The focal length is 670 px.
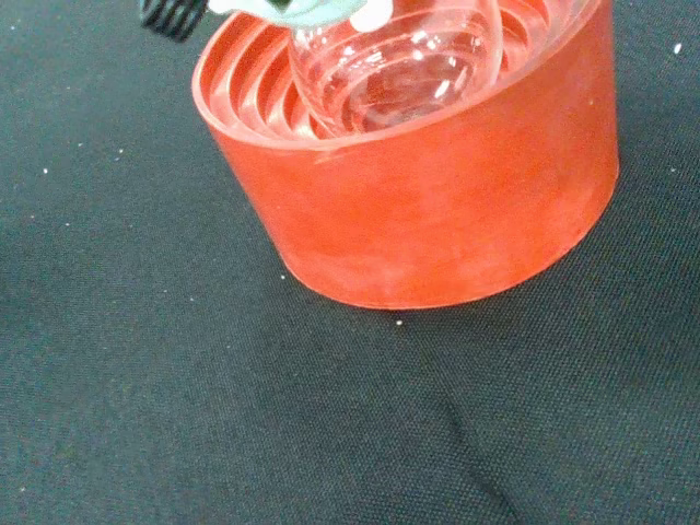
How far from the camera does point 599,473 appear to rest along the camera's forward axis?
12.3 cm

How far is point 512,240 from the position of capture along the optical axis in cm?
14.2

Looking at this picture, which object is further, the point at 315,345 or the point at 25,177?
the point at 25,177

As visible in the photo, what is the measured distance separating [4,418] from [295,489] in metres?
0.086

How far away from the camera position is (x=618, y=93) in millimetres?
187

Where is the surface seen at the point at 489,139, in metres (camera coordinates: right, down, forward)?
(0.025, -0.023, 0.123)

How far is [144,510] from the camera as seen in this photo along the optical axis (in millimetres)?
144

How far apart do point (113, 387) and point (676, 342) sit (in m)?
0.131

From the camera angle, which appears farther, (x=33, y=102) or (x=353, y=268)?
(x=33, y=102)

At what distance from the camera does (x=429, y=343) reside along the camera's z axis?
15.1 cm

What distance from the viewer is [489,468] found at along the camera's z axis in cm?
12.9

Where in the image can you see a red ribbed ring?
[438, 207]

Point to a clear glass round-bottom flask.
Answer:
(400, 60)

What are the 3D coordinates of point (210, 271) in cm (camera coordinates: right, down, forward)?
(-4.0, 0.2, 18.8)

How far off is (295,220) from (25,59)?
0.811 ft

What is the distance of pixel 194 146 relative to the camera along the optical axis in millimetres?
233

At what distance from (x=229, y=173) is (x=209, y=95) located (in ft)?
0.201

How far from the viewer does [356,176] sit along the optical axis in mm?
126

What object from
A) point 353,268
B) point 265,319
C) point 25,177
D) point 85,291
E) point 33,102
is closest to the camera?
point 353,268
